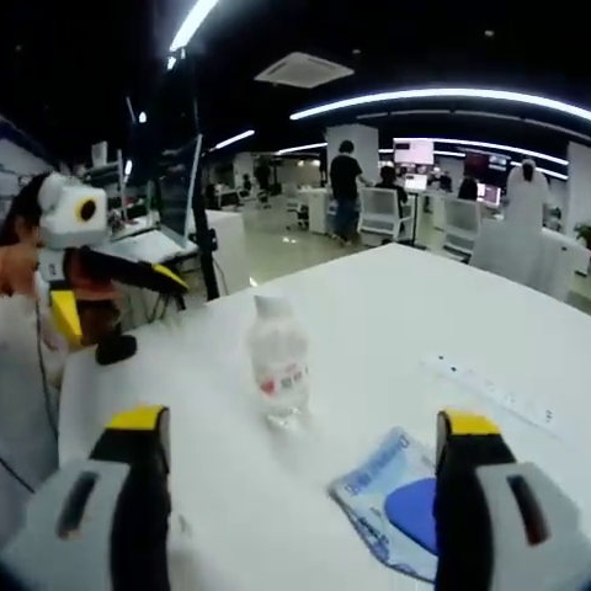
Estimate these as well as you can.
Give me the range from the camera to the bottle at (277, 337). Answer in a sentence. The bottle at (277, 337) appears at a camera distance of 23.8 cm.
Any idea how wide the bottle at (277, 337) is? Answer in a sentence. Width-wise, the bottle at (277, 337) comes in at 5.5 cm.
